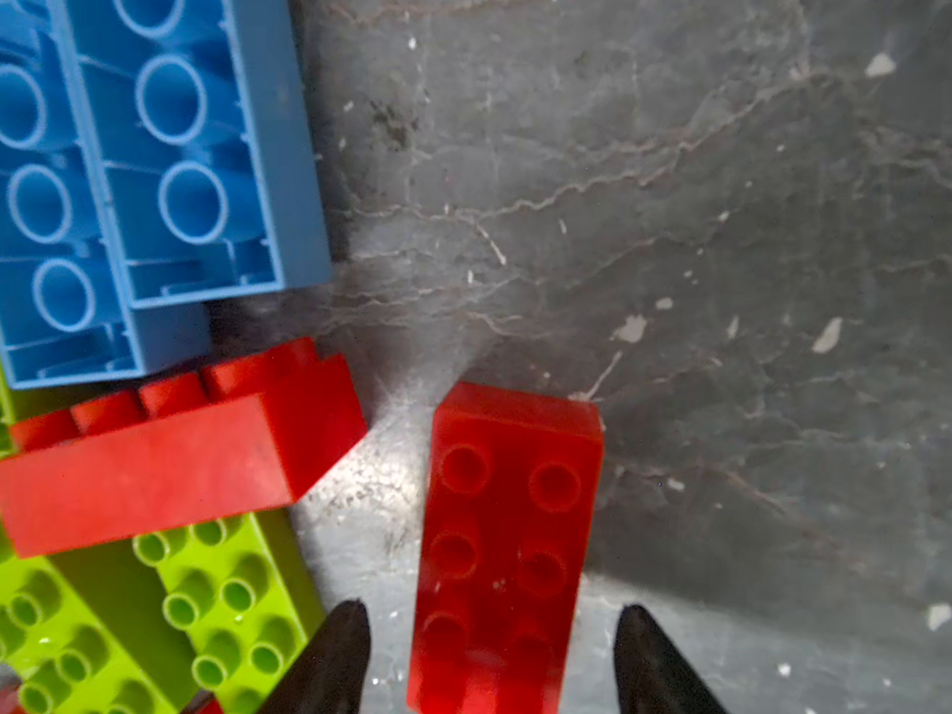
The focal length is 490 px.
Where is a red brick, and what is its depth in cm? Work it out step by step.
Location: (509, 552)
Edge pixels: (421, 554), (579, 580)
Apparent size = √((579 − 421)² + (580 − 554)²) = 160 px
Actual size ≈ 2.9 cm
Distance from the camera = focal length × actual size ÷ apparent size = 490 × 2.9 ÷ 160 = 8.9 cm
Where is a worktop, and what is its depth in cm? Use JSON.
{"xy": [883, 289], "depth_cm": 9.2}
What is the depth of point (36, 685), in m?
0.12
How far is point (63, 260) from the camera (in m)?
0.09
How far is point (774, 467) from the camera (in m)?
0.10
